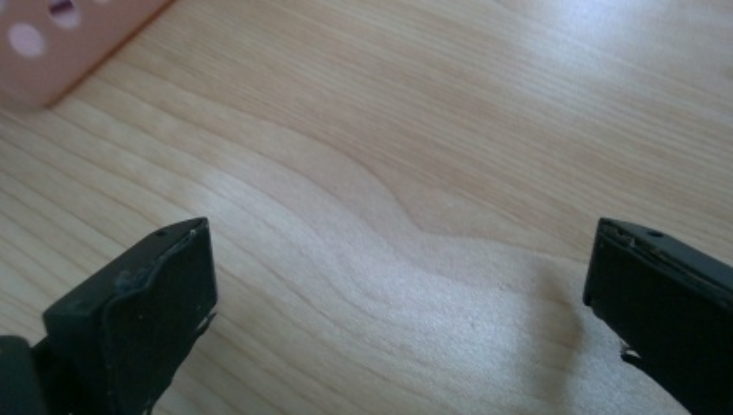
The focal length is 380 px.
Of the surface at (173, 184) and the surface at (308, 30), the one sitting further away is the surface at (308, 30).
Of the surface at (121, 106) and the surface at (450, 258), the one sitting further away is the surface at (121, 106).
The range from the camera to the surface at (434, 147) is 0.126 m.
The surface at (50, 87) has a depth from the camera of 0.132 m.
